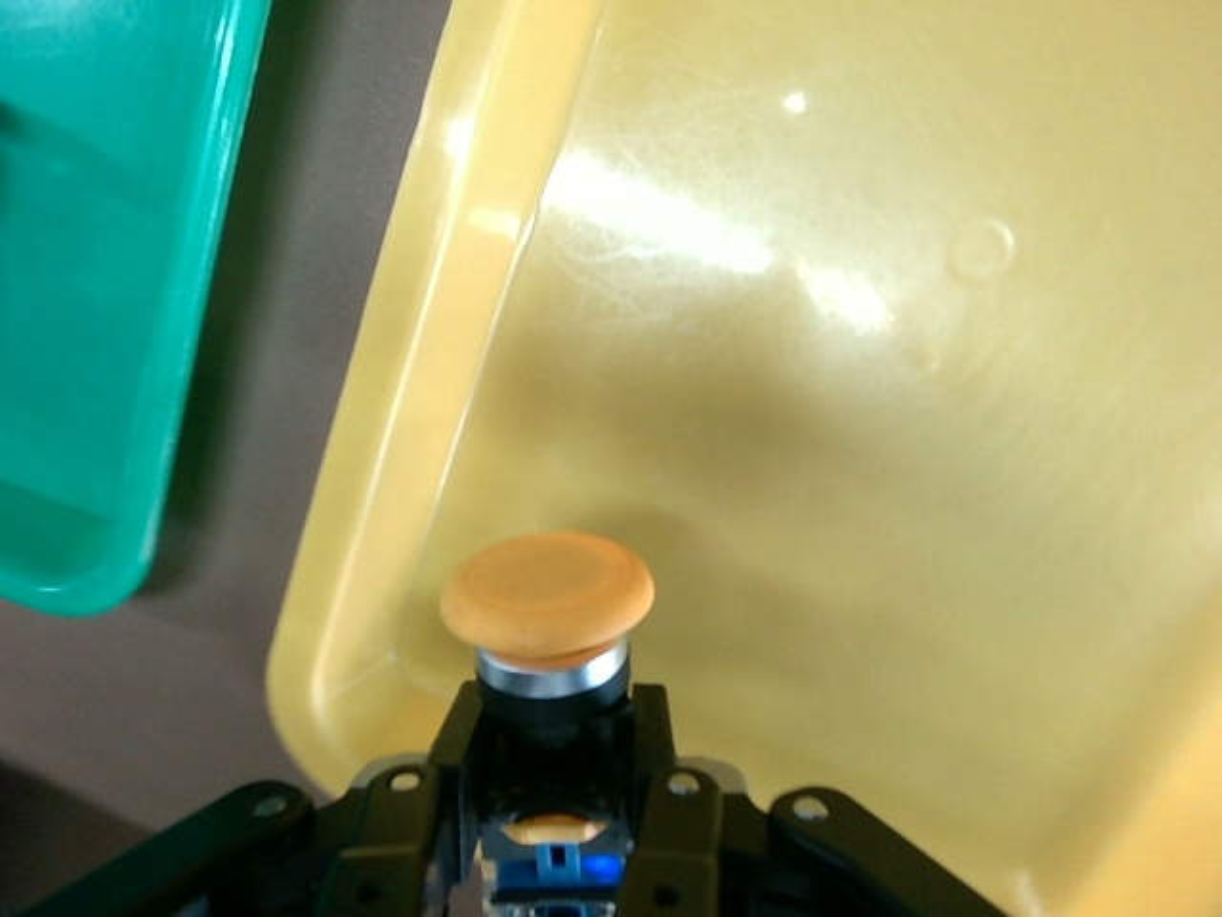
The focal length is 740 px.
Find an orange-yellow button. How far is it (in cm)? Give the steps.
Position in the image: (545, 597)
Edge pixels: (442, 597), (652, 597)
Size in pixels = 652 - 442 = 210 px
Real size: about 4.0 cm
Depth = focal length * real size / size in pixels = 740 * 4.0 / 210 = 14.1 cm
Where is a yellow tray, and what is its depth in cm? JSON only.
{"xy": [821, 304], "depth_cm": 18.6}
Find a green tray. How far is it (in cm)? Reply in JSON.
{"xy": [125, 94], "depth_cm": 19.3}
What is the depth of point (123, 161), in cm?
19.7
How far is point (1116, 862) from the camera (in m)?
0.207
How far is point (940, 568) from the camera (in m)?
0.197
